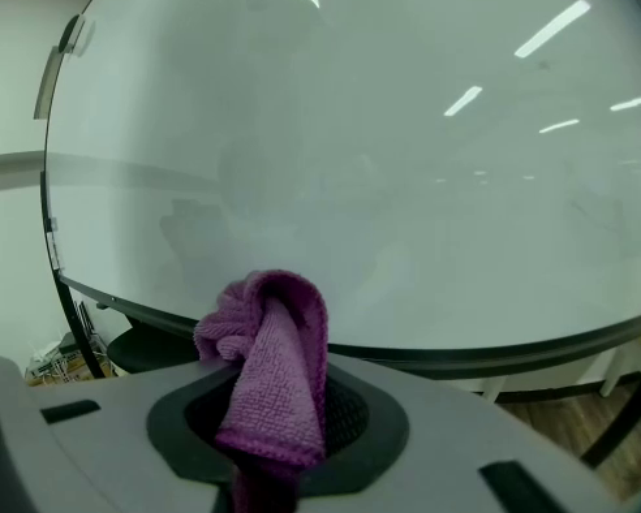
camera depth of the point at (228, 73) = 209 millimetres.
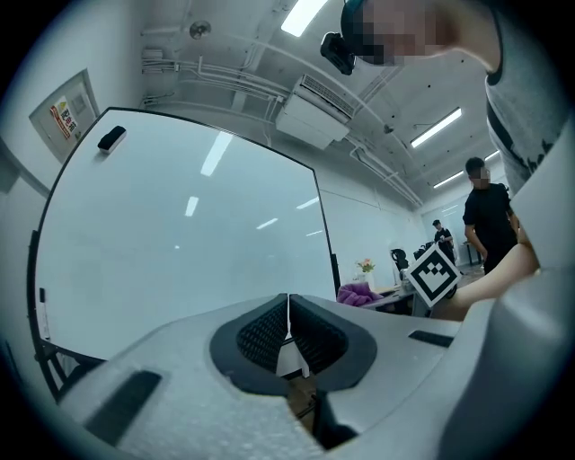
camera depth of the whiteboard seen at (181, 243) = 323 millimetres.
